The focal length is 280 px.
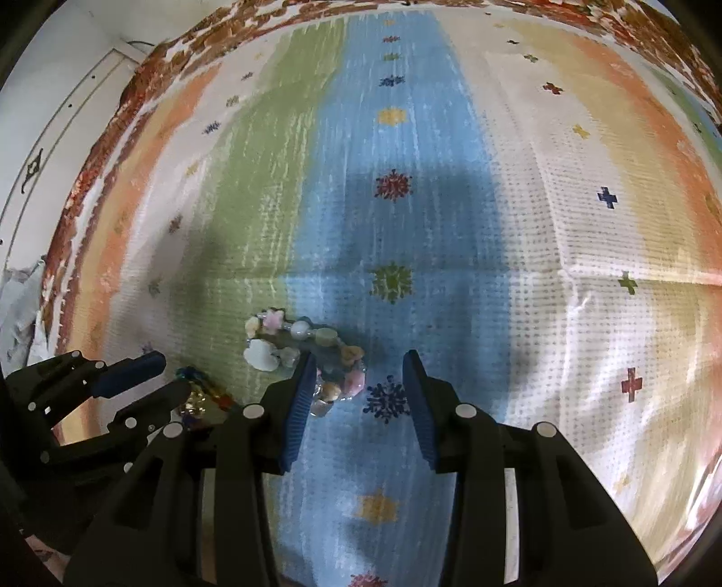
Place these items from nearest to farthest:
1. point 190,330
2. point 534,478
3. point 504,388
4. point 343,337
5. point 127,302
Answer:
point 534,478 → point 504,388 → point 343,337 → point 190,330 → point 127,302

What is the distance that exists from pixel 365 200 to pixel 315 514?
0.179 meters

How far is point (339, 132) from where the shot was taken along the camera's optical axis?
17.4cm

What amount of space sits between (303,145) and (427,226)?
11.3 cm

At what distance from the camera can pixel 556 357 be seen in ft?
0.348

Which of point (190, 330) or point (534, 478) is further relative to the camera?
point (190, 330)

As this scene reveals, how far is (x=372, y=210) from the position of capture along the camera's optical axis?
0.491ft

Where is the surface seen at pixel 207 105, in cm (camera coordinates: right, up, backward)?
(-19.7, 24.0, -25.5)

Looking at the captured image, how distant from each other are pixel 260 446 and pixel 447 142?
0.594 ft

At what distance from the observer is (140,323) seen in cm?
17.9

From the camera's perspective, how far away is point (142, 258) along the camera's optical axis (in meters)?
0.200

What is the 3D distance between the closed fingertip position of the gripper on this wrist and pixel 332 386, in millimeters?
18

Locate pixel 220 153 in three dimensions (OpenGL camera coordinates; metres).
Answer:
(-0.128, 0.127, -0.207)

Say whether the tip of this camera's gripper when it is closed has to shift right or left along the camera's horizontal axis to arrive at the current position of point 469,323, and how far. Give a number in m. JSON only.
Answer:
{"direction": "right", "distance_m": 0.049}

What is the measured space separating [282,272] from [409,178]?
0.091 metres

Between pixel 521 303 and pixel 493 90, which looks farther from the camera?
pixel 493 90

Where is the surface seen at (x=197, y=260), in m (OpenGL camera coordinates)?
(-0.119, 0.023, -0.176)

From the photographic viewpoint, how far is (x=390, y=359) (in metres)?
0.127

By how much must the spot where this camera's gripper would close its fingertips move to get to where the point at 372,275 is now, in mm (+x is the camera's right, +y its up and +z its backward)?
(5, 45, -10)

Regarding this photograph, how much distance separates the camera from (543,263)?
119mm

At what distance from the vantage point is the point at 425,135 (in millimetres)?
156

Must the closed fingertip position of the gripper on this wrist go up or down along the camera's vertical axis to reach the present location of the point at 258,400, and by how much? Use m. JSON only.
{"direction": "down", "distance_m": 0.024}

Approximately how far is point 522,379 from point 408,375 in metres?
0.056

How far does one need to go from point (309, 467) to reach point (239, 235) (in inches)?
5.83

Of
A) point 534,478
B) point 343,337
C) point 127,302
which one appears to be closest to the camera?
point 534,478

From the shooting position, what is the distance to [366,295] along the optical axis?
0.453 ft

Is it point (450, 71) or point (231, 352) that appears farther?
point (450, 71)
